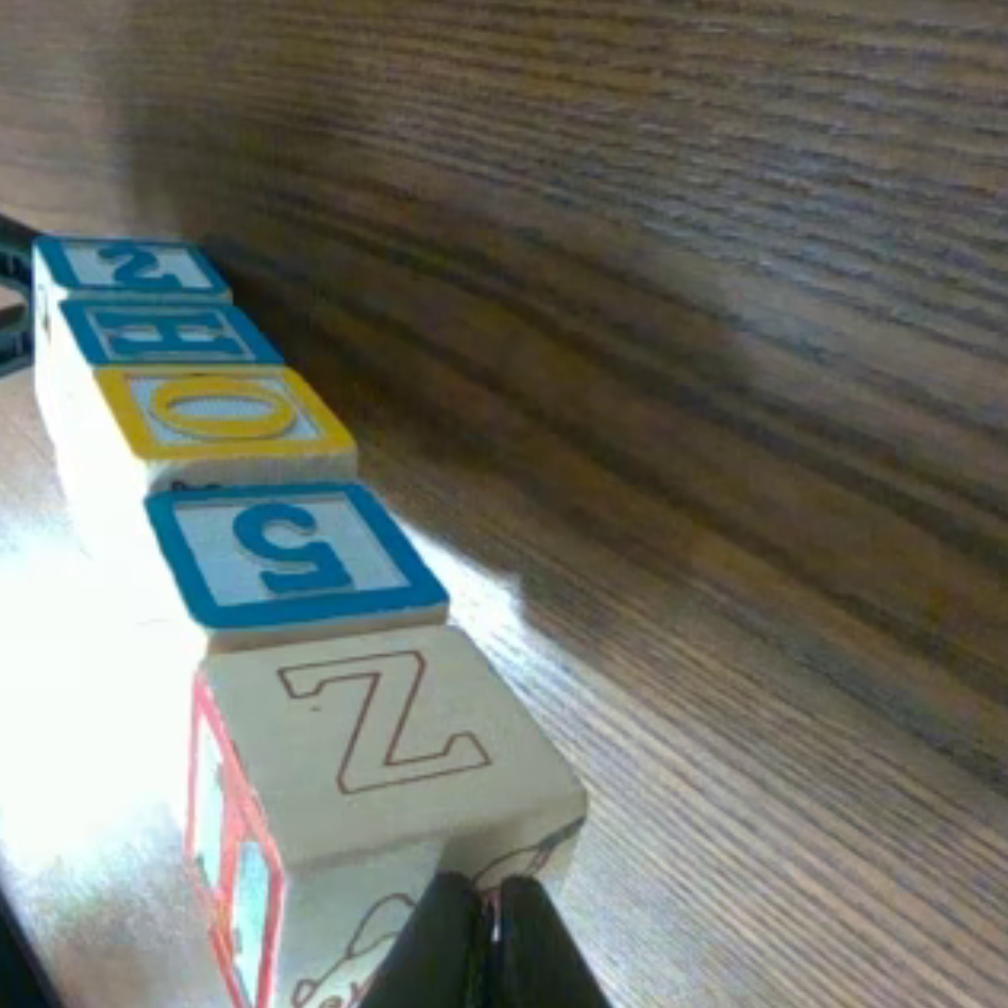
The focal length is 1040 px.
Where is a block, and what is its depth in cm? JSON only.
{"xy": [384, 776], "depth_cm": 9.6}
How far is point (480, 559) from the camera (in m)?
0.15
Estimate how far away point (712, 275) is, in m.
0.11
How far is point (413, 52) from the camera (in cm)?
14.5
